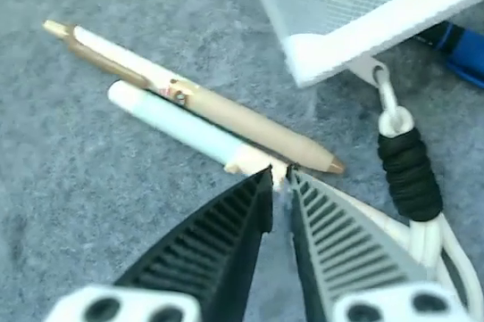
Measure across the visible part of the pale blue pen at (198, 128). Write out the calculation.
True size ≈ 1.2 cm
Endpoints: (190, 145), (203, 120)
Size in the image = √((203 - 190)² + (145 - 120)²) = 28 px
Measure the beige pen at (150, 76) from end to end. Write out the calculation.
True size ≈ 14.5 cm
Endpoints: (44, 25), (343, 170)
Size in the image = √((343 - 44)² + (170 - 25)²) = 332 px
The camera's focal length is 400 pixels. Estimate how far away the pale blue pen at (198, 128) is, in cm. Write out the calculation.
Distance = focal length × true size / size in the image = 400 × 1.2 / 28 = 17.1 cm
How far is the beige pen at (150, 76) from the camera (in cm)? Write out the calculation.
Distance = focal length × true size / size in the image = 400 × 14.5 / 332 = 17.5 cm
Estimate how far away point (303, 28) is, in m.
0.159
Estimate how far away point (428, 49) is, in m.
0.152
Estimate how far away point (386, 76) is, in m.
0.154
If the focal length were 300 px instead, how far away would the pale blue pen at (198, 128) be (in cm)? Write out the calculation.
Distance = focal length × true size / size in the image = 300 × 1.2 / 28 = 12.9 cm
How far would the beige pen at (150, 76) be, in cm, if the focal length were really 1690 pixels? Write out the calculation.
Distance = focal length × true size / size in the image = 1690 × 14.5 / 332 = 73.8 cm
